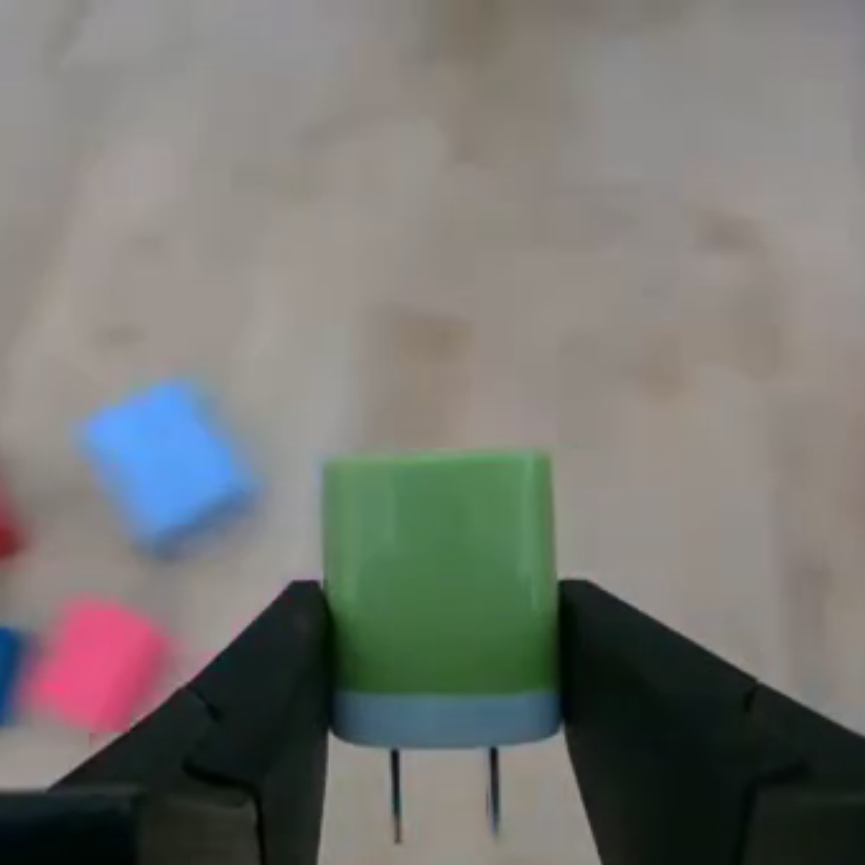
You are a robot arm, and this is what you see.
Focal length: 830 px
Seen from the reverse side of a transparent slide of this photo, which side of the pale blue block at (169, 469) is the green plug block at (441, 558) on: right or left?
Options: left | right
Answer:
left
If the green plug block at (441, 558) and the pale blue block at (169, 469) were lined up directly in front of the lens without changing how far each is from it, which would stay fully visible, the pale blue block at (169, 469) or the green plug block at (441, 558)?
Options: the pale blue block | the green plug block
Answer:
the green plug block
Which way should the camera pan to push the pale blue block at (169, 469) out of the frame as quickly as possible: right or left?
Options: left | right
Answer:
right
